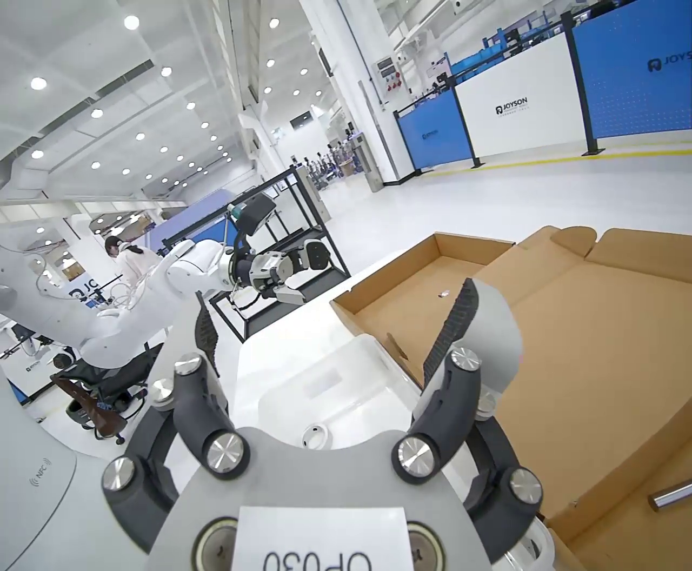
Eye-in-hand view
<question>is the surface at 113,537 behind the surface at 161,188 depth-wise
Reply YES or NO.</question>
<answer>NO</answer>
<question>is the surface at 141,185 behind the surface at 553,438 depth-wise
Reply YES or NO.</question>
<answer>YES</answer>
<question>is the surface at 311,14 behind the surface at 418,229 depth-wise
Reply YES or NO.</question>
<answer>YES</answer>
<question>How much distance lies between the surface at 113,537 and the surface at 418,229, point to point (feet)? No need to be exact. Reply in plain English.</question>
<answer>In the real scene, the surface at 113,537 and the surface at 418,229 are separated by 9 feet, point to point.</answer>
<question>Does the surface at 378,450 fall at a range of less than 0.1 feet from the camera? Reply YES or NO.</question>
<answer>NO</answer>
